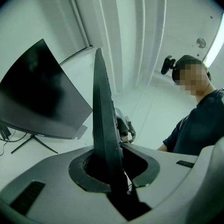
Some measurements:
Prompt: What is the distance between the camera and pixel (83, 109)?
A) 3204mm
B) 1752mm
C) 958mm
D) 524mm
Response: D

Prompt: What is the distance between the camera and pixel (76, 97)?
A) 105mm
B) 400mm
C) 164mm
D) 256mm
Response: B

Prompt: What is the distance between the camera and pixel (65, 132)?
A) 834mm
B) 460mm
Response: B

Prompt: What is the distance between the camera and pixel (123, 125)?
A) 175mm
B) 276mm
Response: A

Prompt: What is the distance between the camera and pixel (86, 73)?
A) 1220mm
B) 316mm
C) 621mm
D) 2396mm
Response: C

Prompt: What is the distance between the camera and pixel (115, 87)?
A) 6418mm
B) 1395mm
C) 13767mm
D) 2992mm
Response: B

